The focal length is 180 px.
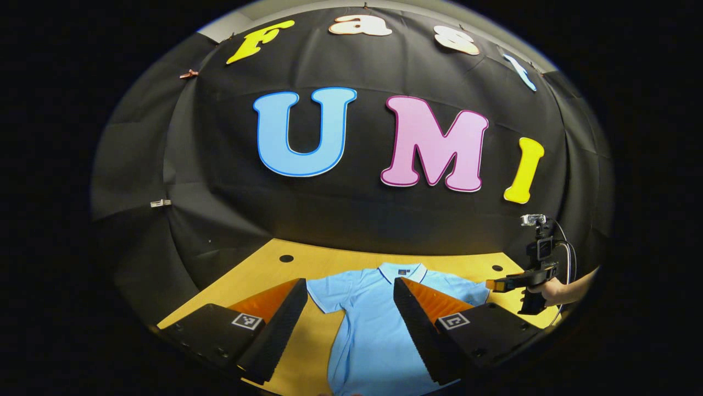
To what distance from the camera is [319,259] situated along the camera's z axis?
1.903ft

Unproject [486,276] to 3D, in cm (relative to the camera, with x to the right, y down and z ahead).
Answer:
(48.9, 30.5, 43.0)

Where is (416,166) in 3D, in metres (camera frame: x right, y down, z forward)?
(0.198, -0.117, 0.483)

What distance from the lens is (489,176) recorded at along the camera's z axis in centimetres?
45.2

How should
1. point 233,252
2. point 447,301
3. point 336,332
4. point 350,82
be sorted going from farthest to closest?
point 233,252, point 350,82, point 336,332, point 447,301

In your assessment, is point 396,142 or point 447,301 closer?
point 447,301

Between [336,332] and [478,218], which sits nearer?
[336,332]

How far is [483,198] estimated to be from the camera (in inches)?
19.01

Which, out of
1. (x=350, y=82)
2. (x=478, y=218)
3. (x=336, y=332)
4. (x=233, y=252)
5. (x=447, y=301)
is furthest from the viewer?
(x=233, y=252)

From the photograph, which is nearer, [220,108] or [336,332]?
[336,332]

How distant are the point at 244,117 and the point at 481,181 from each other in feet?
2.769

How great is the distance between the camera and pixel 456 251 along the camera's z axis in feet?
1.854

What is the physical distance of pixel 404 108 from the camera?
1.409 ft

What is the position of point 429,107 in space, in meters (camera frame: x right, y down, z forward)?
(0.241, -0.319, 0.417)

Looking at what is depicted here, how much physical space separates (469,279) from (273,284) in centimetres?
62.5

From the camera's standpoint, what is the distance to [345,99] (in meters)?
0.433

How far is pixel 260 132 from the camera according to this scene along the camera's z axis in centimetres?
47.8

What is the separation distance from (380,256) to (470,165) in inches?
18.92

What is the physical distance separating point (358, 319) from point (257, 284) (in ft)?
1.002

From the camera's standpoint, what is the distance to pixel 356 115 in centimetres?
45.4

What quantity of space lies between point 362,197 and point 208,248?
717 mm

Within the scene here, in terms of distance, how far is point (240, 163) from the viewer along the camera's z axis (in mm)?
526

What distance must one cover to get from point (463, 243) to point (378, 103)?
2.061ft
